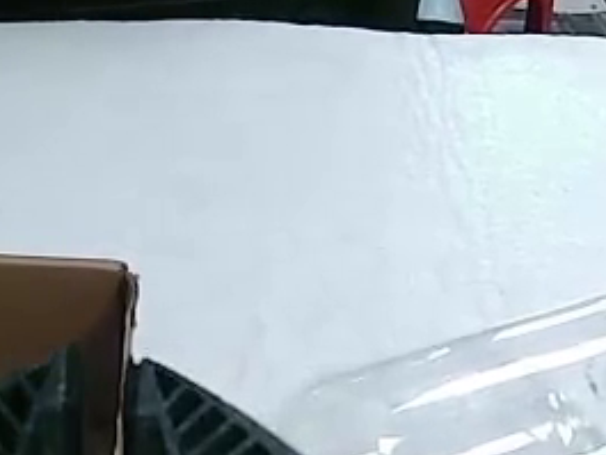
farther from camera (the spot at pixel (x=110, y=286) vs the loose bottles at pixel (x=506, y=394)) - the loose bottles at pixel (x=506, y=394)
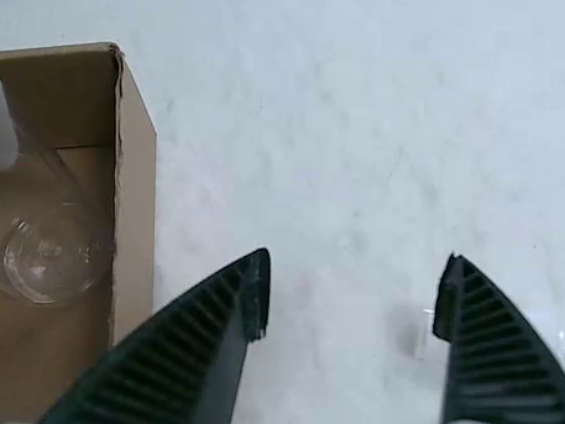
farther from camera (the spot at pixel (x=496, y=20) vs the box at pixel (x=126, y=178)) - the spot at pixel (x=496, y=20)
